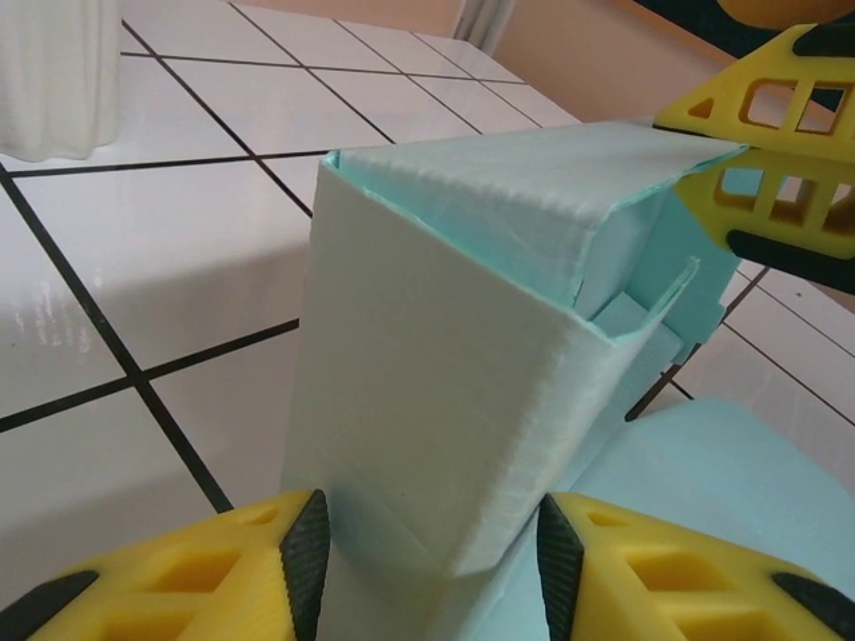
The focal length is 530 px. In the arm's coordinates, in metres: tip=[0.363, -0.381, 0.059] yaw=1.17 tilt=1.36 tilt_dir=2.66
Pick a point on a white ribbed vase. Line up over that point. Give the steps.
White ribbed vase: pixel (54, 74)
Where the gripper would land: (432, 515)
Gap right in the picture ≈ -0.132 m
Gap up in the picture ≈ 0.138 m
Picture right, in the arm's axes = (cos(yaw), sin(yaw)) = (cos(1.17), sin(1.17)) = (0.390, 0.921)
Picture up, in the arm's axes = (-sin(yaw), cos(yaw)) = (-0.921, 0.390)
Move = gap right · picture right + gap up · picture up = -0.132 · (0.390, 0.921) + 0.138 · (-0.921, 0.390) = (-0.179, -0.068) m
Goal = tip + move = (0.363, -0.381) + (-0.179, -0.068) = (0.184, -0.449) m
Length of the move = √((-0.179)² + (-0.068)²) = 0.191 m
Lined up to begin with (within 0.02 m)? 0.191 ≥ 0.02, so no
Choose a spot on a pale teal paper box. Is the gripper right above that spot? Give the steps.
Pale teal paper box: pixel (441, 387)
Where the gripper would land: (432, 515)
Gap right in the picture ≈ -0.013 m
Gap up in the picture ≈ -0.003 m
Picture right, in the arm's axes = (cos(yaw), sin(yaw)) = (cos(1.17), sin(1.17)) = (0.390, 0.921)
Picture up, in the arm's axes = (-sin(yaw), cos(yaw)) = (-0.921, 0.390)
Move = gap right · picture right + gap up · picture up = -0.013 · (0.390, 0.921) + (-0.003) · (-0.921, 0.390) = (-0.002, -0.013) m
Goal = tip + move = (0.363, -0.381) + (-0.002, -0.013) = (0.361, -0.394) m
Length of the move = √((-0.002)² + (-0.013)²) = 0.013 m
Lined up (within 0.02 m)? 0.013 < 0.02, so yes
